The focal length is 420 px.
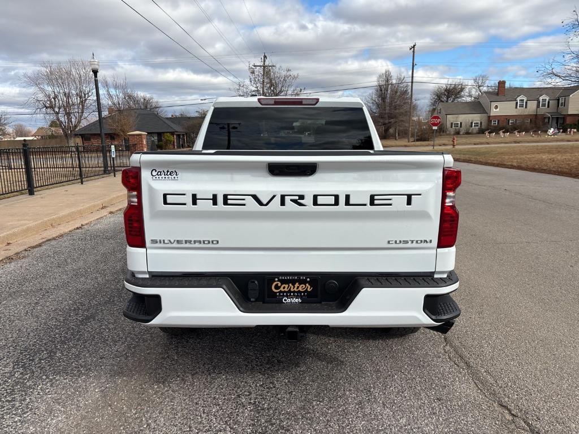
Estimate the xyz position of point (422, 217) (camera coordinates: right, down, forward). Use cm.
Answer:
(84, 0, 270)

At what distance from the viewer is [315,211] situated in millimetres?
2695

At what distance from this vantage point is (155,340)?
367 centimetres

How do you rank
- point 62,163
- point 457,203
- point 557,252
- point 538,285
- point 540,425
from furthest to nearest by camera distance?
1. point 62,163
2. point 457,203
3. point 557,252
4. point 538,285
5. point 540,425

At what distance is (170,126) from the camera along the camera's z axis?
5478cm

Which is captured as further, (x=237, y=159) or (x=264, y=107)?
(x=264, y=107)

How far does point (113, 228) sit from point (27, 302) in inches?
153

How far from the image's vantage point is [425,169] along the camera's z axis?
2.65m

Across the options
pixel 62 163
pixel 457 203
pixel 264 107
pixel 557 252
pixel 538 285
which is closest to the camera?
pixel 264 107

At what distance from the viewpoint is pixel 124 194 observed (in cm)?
1296

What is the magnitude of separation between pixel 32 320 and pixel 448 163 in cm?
403

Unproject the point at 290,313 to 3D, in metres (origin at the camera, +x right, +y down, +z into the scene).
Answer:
(0.01, 0.64, 2.79)

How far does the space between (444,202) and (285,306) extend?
123cm

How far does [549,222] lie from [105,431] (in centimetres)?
878

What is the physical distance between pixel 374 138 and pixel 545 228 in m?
5.53

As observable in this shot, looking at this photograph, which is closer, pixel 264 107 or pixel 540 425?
pixel 540 425

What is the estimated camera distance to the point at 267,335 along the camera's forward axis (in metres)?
3.79

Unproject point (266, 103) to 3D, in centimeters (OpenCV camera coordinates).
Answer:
(-23, -112, 420)

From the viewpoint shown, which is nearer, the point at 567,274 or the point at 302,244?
the point at 302,244

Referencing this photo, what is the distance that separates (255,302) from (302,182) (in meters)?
0.87

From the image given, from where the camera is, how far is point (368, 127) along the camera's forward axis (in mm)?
4344

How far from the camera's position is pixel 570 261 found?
5.90 m

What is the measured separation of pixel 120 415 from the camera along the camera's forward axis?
105 inches
